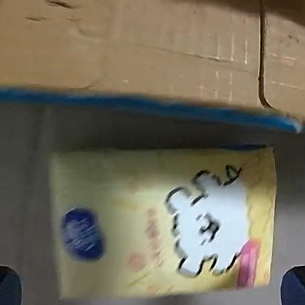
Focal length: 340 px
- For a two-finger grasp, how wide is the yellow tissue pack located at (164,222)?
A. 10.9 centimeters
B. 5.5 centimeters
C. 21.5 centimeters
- B. 5.5 centimeters
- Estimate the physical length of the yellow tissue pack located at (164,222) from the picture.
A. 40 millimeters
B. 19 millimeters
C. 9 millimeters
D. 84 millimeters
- D. 84 millimeters
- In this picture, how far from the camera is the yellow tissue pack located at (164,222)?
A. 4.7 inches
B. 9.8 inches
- A. 4.7 inches
